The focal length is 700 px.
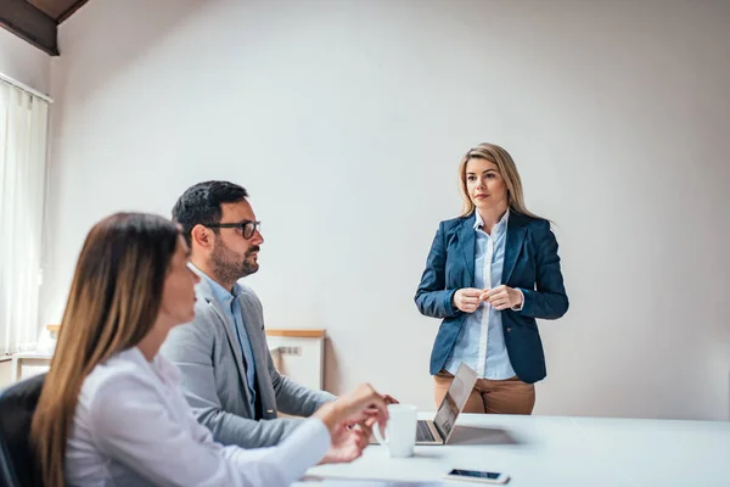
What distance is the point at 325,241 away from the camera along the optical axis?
3.76 meters

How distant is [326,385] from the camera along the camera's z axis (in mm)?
3711

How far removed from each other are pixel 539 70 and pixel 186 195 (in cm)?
245

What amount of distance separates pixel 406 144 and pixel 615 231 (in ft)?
3.83

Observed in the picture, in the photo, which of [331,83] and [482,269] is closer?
[482,269]

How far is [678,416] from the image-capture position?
354cm

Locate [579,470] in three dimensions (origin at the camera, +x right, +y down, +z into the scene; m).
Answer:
(0.43, 0.46, 1.41)

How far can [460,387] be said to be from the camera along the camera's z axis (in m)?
1.67

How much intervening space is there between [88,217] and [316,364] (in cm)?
153

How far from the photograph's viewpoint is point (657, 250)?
3.57 meters

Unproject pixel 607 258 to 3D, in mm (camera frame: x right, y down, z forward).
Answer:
(1245, 78, 3586)

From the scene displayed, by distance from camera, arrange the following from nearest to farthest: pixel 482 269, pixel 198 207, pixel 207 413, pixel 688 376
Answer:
pixel 207 413 < pixel 198 207 < pixel 482 269 < pixel 688 376

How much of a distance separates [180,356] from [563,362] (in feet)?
8.47

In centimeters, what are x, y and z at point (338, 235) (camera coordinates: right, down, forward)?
(-14, -4, 375)

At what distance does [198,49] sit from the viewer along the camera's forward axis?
3.88 metres

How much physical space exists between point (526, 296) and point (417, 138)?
64.6 inches

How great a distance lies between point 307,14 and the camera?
384cm

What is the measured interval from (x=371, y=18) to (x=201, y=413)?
2.89m

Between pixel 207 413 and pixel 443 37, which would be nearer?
pixel 207 413

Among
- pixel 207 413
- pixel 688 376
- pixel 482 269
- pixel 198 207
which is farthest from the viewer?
pixel 688 376

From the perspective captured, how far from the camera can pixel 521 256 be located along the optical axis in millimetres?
2404

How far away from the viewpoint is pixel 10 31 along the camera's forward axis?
3537 mm

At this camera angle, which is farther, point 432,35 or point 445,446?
point 432,35
